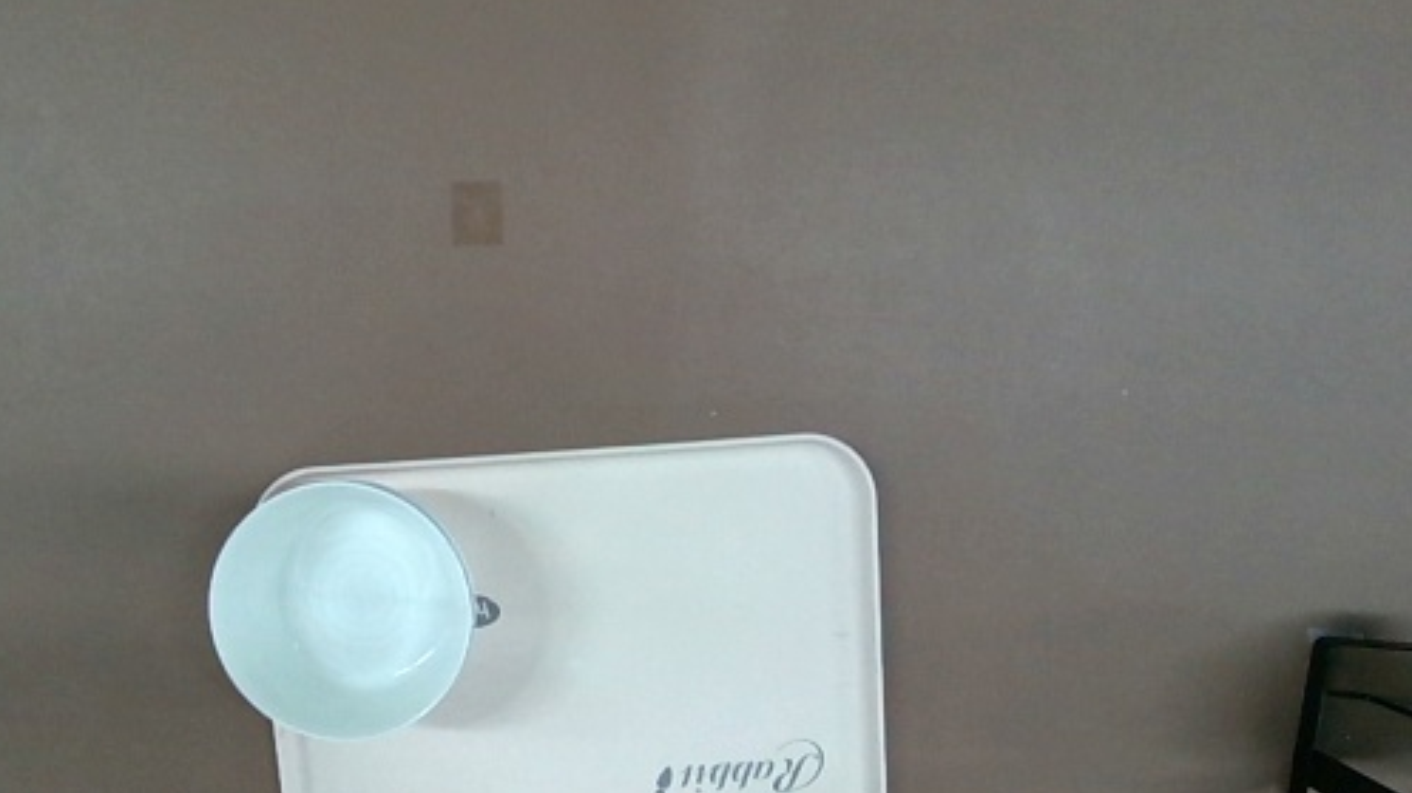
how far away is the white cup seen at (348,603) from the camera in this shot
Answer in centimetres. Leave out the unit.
54.3
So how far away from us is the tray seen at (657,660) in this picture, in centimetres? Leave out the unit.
55.8
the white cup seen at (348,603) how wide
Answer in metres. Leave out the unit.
0.121
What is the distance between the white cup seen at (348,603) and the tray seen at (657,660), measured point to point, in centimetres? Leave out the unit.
15.7
